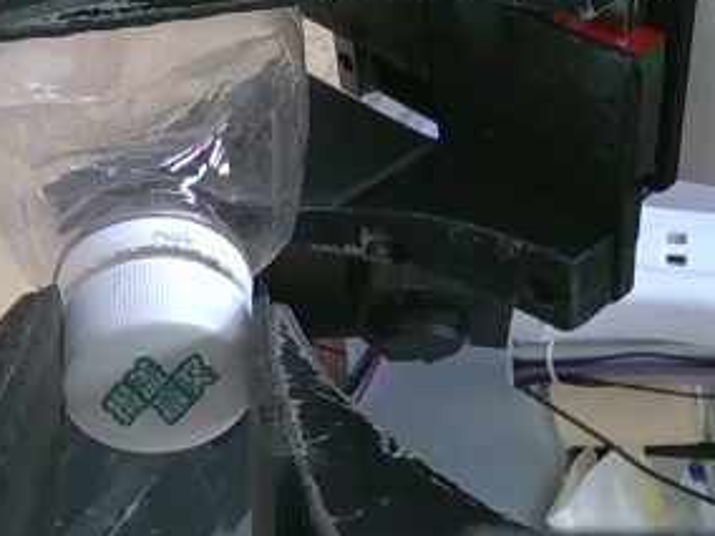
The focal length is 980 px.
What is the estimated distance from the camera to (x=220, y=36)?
182mm

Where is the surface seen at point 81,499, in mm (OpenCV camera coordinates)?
(-119, 100, 424)

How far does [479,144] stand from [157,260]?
0.309ft

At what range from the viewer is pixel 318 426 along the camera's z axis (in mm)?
96

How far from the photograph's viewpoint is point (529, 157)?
0.672 feet

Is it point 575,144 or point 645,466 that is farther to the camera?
point 645,466

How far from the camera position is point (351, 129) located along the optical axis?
226mm

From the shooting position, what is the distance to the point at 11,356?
10.9 centimetres

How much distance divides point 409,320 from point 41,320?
1.131 feet

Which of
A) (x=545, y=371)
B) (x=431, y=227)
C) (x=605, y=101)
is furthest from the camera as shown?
(x=545, y=371)

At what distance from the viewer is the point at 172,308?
0.448ft

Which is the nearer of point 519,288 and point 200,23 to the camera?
point 200,23

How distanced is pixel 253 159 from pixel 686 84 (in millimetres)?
78

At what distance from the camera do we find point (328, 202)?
0.689ft

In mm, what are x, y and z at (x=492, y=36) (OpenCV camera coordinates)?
(26, -45, 193)

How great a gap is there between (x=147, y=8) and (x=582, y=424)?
29.61 inches

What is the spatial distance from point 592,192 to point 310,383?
0.108 meters

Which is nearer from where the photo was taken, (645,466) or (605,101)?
(605,101)

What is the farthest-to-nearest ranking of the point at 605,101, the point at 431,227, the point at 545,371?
the point at 545,371 → the point at 431,227 → the point at 605,101

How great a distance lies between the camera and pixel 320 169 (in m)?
0.216

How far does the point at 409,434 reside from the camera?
2.235ft

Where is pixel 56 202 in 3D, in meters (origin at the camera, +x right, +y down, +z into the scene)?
(-0.050, -0.011, 0.160)

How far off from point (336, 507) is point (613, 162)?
12.9 centimetres
